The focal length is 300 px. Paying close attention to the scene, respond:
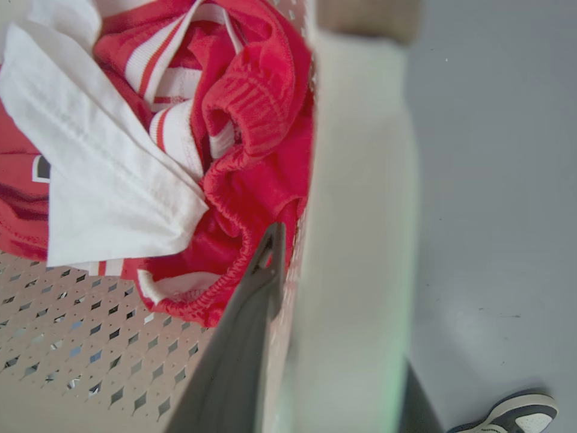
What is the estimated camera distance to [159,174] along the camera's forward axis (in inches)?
5.73

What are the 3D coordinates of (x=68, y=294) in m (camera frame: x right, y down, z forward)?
(-0.163, 0.057, 0.220)

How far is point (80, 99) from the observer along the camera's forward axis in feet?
0.453

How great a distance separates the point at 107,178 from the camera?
0.470ft

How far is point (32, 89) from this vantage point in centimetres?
13.2

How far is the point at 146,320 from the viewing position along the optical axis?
0.226 m

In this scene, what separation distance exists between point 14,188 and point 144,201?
108 millimetres

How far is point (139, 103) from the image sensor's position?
154 mm

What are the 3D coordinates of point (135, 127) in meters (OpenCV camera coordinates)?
(-0.075, -0.043, 0.145)

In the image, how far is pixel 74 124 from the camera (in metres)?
0.138

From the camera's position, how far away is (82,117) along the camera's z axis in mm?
139

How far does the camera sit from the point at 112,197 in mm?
147

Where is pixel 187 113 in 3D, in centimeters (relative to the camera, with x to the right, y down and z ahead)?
(-4.7, -4.7, 13.7)

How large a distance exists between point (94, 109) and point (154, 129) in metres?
0.028
